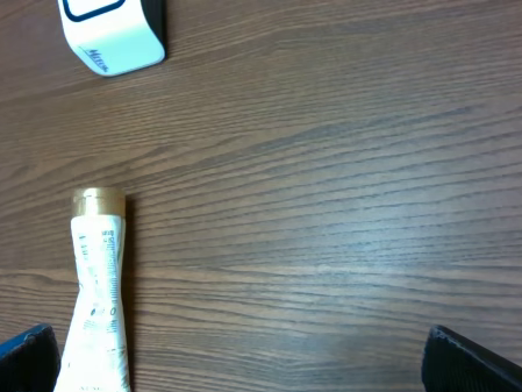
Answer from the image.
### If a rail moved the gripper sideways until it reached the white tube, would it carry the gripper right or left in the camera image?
Left.

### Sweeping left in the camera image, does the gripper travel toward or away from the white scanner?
Toward.

